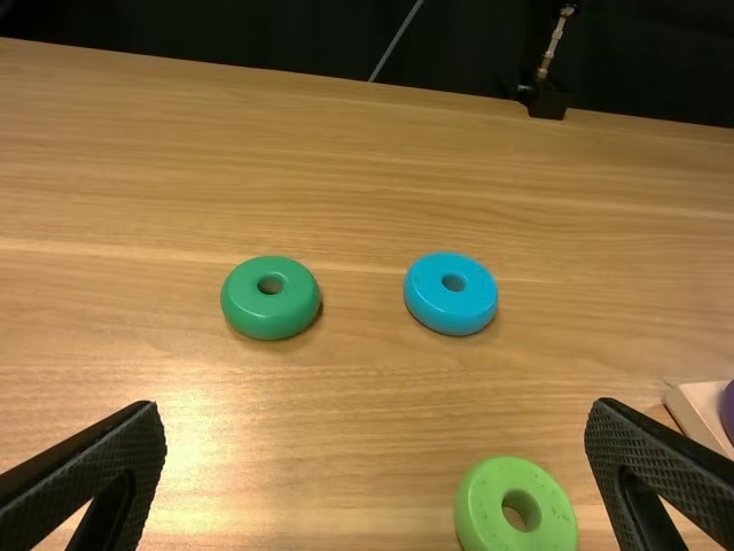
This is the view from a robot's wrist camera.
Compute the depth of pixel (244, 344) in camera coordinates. 254 mm, roughly.
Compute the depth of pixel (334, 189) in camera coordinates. 381 mm, roughly.
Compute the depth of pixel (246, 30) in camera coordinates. 558 mm, roughly.
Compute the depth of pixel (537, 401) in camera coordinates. 253 mm, roughly.
